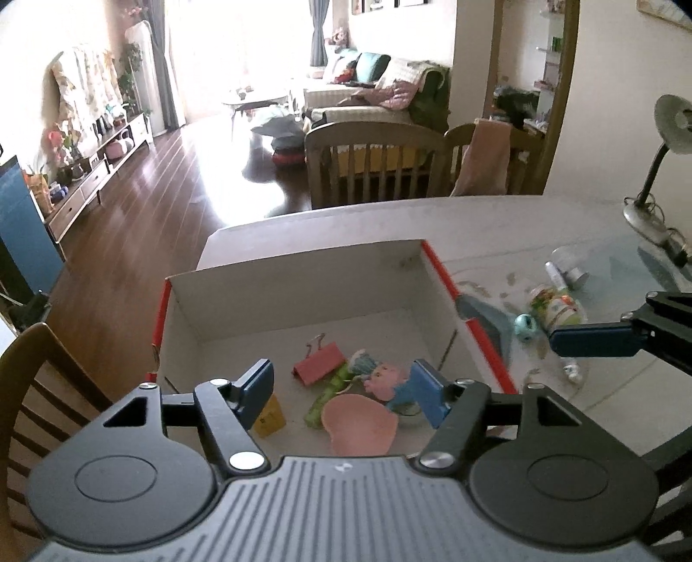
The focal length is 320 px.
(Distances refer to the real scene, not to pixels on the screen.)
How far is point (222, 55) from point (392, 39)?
2.47 m

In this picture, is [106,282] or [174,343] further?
[106,282]

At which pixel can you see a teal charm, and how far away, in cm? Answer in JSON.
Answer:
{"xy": [526, 327], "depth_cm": 36.6}

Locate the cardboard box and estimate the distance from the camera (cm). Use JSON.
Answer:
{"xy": [303, 281], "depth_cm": 34.9}

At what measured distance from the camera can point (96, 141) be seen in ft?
7.55

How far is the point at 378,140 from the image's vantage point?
3.100ft

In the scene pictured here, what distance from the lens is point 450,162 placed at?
1.01 metres

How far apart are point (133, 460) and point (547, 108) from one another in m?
3.60

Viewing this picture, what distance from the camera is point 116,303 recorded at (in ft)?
4.80

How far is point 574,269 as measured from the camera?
0.42 m

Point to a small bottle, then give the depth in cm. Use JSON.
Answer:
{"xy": [558, 307], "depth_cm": 35.4}

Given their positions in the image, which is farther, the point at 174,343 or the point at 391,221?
the point at 391,221

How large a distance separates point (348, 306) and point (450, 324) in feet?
0.44

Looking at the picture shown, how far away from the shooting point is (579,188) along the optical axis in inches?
40.82

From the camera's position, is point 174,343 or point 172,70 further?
point 172,70

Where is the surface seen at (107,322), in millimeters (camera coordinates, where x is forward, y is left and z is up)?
(1369, 1229, -172)

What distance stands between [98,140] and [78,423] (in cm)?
327.1

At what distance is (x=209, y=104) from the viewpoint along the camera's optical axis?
3824mm

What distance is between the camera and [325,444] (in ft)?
0.95

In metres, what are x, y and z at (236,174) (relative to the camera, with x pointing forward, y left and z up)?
(2.462, 0.869, 0.953)
